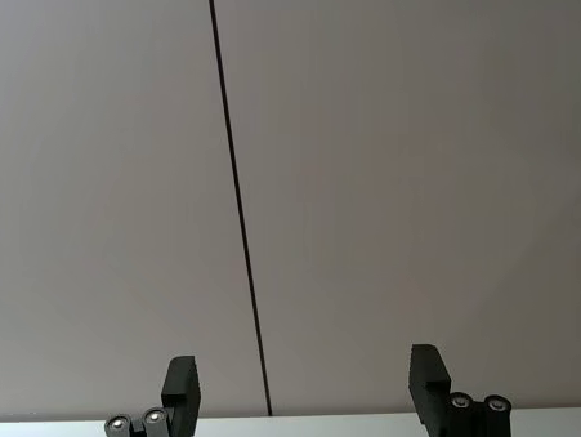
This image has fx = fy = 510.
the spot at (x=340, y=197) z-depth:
0.485 metres
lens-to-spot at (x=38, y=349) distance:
0.582 metres
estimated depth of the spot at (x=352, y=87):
0.457 metres
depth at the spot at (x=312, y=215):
0.494 metres
